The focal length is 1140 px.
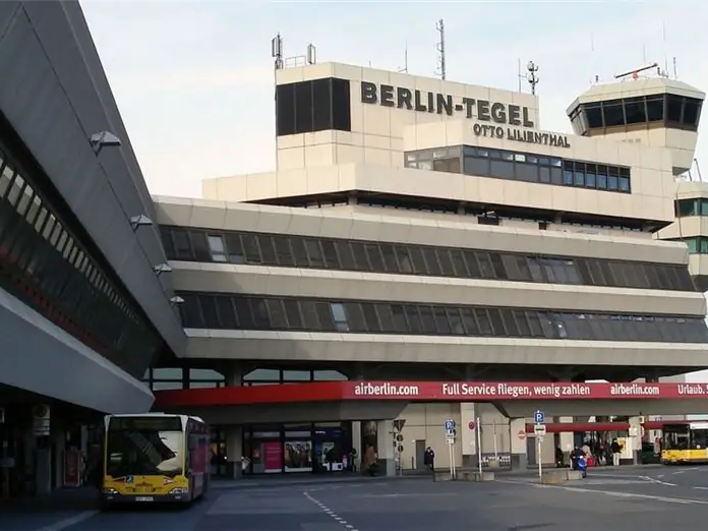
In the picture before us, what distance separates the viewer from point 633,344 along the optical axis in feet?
220

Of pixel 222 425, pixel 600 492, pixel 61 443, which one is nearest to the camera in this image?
pixel 600 492

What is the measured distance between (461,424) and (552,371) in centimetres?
724

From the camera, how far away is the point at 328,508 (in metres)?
32.6

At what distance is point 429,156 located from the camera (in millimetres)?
65918

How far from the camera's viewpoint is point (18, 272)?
23.8 m

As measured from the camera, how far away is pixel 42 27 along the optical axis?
59.0 ft

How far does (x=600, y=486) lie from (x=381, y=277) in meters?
21.2

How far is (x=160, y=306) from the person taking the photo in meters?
45.1

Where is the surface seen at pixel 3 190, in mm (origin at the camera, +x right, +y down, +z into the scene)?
(-6291, -1342, 20466)

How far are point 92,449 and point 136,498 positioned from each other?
943 inches

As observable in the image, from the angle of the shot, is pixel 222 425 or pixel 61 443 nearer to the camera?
pixel 61 443

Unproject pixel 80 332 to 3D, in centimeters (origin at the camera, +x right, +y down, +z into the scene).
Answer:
(-812, 198, 3388)

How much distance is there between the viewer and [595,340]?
66.1 m

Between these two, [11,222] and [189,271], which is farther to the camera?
[189,271]

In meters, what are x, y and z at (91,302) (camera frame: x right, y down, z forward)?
(-7.77, 1.10, 33.69)

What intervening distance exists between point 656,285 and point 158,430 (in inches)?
1755

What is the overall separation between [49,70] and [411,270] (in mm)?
43073

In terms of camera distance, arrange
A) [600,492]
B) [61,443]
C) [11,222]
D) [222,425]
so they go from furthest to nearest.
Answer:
1. [222,425]
2. [61,443]
3. [600,492]
4. [11,222]

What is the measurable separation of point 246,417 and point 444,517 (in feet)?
100

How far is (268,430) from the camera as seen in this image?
2540 inches

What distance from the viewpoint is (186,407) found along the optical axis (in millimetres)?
57445

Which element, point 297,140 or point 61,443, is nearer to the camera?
point 61,443
